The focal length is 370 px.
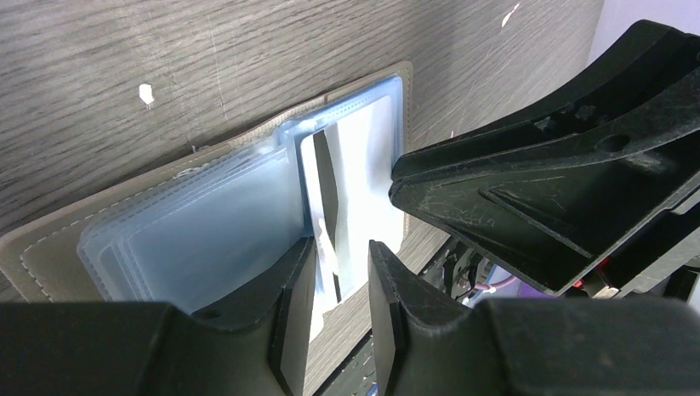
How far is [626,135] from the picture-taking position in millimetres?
121

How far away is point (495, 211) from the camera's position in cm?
15.0

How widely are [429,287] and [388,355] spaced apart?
0.021 metres

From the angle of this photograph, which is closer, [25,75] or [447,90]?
[25,75]

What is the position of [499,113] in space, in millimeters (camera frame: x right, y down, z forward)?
(117, -66, 289)

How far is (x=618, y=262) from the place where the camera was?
14.8cm

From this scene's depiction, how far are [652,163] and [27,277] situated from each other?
184 millimetres

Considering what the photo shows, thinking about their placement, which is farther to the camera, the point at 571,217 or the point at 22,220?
the point at 571,217

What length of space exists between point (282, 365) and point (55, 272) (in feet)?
0.204

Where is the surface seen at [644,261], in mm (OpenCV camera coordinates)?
(113, 24, 140)

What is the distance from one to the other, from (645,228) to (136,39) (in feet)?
0.595

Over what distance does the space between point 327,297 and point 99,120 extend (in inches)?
4.56

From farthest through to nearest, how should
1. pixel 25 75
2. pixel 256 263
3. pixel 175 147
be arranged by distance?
pixel 256 263
pixel 175 147
pixel 25 75

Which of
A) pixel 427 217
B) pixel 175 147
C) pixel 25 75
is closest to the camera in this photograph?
pixel 25 75

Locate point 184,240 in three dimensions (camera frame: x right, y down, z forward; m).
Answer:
(-0.050, 0.013, 0.109)

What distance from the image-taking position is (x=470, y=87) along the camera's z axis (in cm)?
23.3

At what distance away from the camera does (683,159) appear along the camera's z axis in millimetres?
120

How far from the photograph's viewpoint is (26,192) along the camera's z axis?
0.079 metres

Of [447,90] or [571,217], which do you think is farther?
[447,90]

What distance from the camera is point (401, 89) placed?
0.171 metres

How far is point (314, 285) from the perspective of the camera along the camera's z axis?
14.6 cm

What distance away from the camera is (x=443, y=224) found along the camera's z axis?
156 mm

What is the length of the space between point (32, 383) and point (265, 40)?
10.3 centimetres
